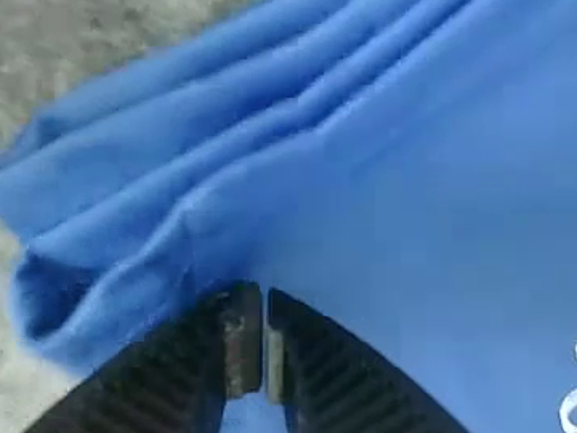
The blue shirt @ (507, 124) has a depth from the camera of 0.14 m.
The surface at (462, 302) has a depth from the camera of 0.15 m.
Measured point to point, the surface at (348, 258) and the surface at (387, 169) are 0.02 m apart.
The depth of the surface at (117, 311) is 0.13 m.
The surface at (4, 209) lies at roughly 0.13 m from the camera.
As the crow flies, the blue shirt @ (507, 124) to the surface at (121, 21) is 0.08 m.
The range from the camera to the surface at (121, 21) is 0.14 m.
